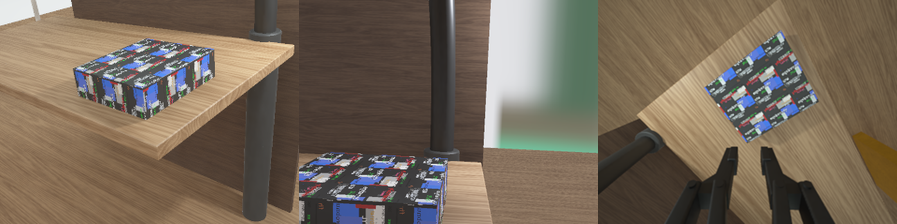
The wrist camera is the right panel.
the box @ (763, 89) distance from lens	33 cm.
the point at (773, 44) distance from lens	30 cm.
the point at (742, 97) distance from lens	34 cm.
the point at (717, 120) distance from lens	44 cm.
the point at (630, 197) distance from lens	39 cm.
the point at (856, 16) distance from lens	90 cm.
